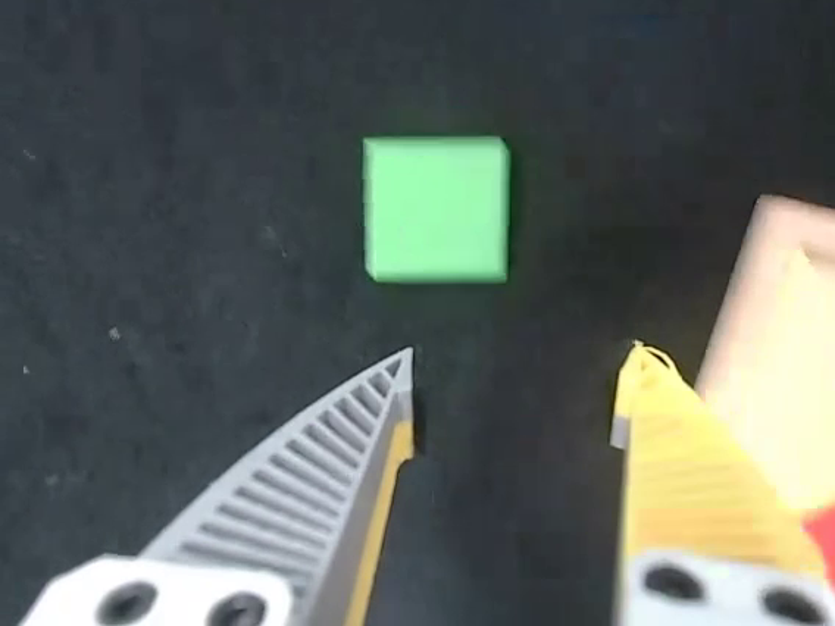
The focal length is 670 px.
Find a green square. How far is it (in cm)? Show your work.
Position in the image: (437, 209)
Edge pixels: (363, 210), (509, 210)
Apparent size = 509 - 363 = 146 px
Actual size ~ 3.7 cm
Distance = focal length * actual size / apparent size = 670 * 3.7 / 146 = 17.0 cm
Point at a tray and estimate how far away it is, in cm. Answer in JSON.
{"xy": [743, 288], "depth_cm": 17.8}
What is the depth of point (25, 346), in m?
0.185
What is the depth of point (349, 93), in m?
0.174
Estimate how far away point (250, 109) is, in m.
0.175
